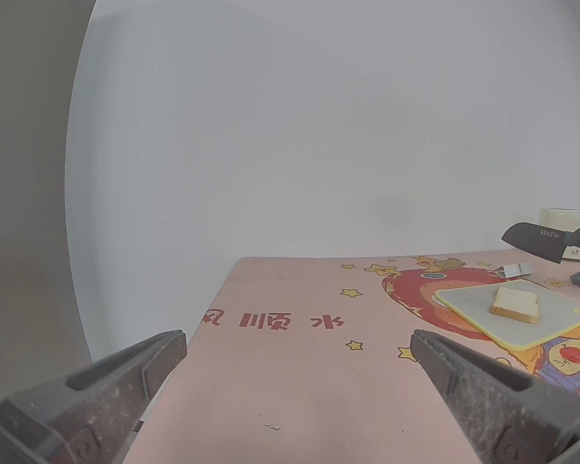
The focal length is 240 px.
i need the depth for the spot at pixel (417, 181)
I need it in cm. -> 63 cm.
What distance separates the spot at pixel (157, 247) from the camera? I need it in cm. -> 61 cm.
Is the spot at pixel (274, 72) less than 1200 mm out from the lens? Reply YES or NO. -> YES.
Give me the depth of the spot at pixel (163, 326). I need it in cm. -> 64 cm.
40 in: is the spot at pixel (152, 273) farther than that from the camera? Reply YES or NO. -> NO.
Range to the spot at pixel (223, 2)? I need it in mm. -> 518 mm.
